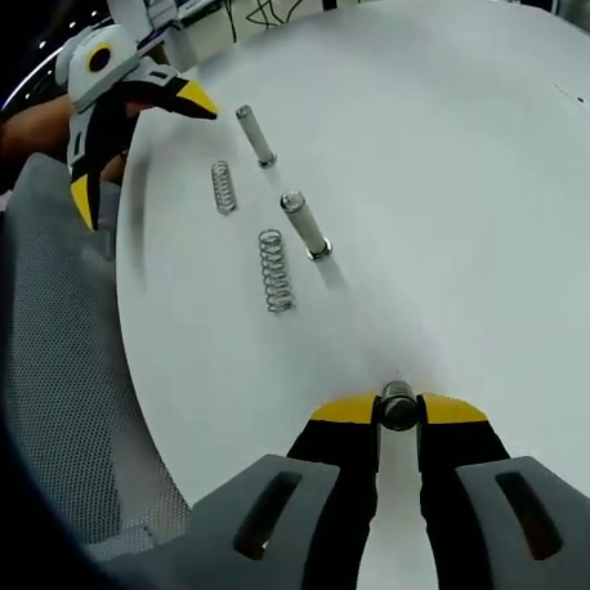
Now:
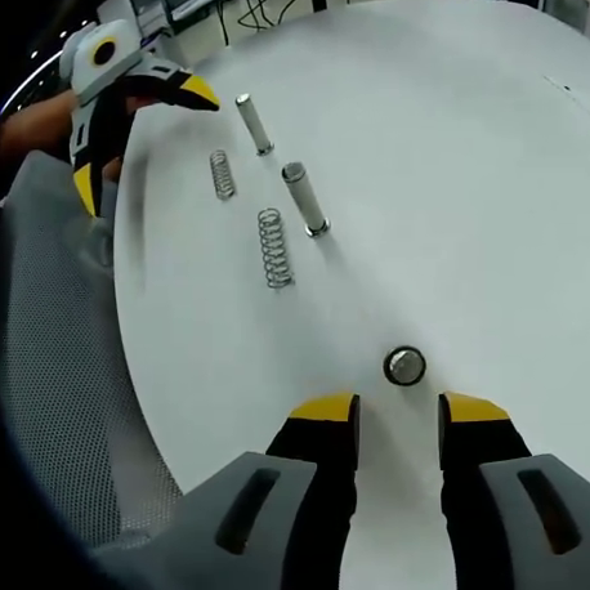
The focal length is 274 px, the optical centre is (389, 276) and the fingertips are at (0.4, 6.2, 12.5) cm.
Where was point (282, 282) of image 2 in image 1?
[283, 307]
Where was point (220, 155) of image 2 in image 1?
[222, 166]
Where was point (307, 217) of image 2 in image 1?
[308, 241]
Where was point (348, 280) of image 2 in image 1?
[350, 301]
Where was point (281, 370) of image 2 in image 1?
[282, 390]
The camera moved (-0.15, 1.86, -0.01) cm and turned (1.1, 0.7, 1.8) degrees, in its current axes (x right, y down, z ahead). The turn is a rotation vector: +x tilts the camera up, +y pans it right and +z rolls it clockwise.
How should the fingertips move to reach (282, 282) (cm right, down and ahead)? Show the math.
Match in image 1: (283, 307)
Lens distortion: small
Without the rotation = (283, 307) rotated by (-1.1, -0.7, -1.8) degrees = (280, 316)
Parallax in y = 316 - 282 = 34 px
Pixels from centre = 316 - 276 = 40 px
Depth = (focal length * move down - pixels from centre * move ahead) / parallax = (274 * 1.86 - 40 * (-0.01)) / 34 = (509.64 - (-0.4)) / 34 = 510.04 / 34 = 15.0 cm
Right of the camera ~ -6.2 cm
Down from the camera ~ 0.3 cm
Offset = (right, down, depth) - fingertips = (-6.2, 0.3, 15.0) - (0.4, 6.2, 12.5) = (-6.6, -5.9, 2.5) cm
Would closing now pinch that exact spot? no
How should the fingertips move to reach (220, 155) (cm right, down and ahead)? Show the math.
Match in image 1: (222, 166)
Lens distortion: too large to triangulate
Depth by eye ~ 18.8 cm
Right of the camera ~ -14.6 cm
Down from the camera ~ -10.6 cm
Offset = (right, down, depth) - fingertips = (-14.6, -10.6, 18.8) - (0.4, 6.2, 12.5) = (-15.0, -16.8, 6.3) cm
Would closing now pinch that exact spot? no
